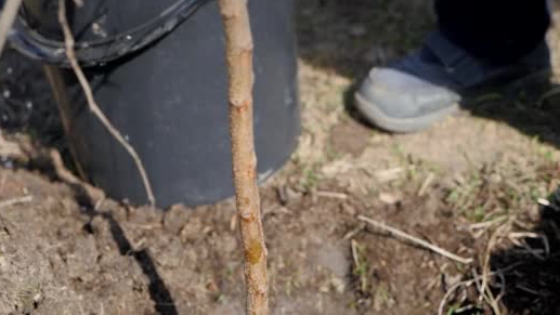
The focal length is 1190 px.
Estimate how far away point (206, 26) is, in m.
1.024
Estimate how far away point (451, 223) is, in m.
1.115
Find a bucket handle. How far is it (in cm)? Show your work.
Position in the image: (105, 46)
Endpoints: (8, 39), (207, 0)
Apparent span = √((207 - 8)² + (39 - 0)²) = 203 px
Actual span ≈ 17.1 cm
Distance from the camera = focal length × actual span / apparent span = 1190 × 17.1 / 203 = 100.2 cm
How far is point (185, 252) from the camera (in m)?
1.061
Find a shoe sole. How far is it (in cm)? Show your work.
Position in the image: (438, 114)
Endpoints: (368, 120), (548, 79)
Apparent span = √((548 - 368)² + (120 - 79)²) = 185 px
Actual span ≈ 18.9 cm
Distance from the camera = focal length × actual span / apparent span = 1190 × 18.9 / 185 = 121.6 cm
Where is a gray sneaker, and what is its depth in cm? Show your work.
Position in the image: (439, 84)
Endpoints: (354, 104), (549, 56)
Apparent span = √((549 - 354)² + (104 - 56)²) = 201 px
Actual span ≈ 20.9 cm
Distance from the camera = focal length × actual span / apparent span = 1190 × 20.9 / 201 = 123.7 cm
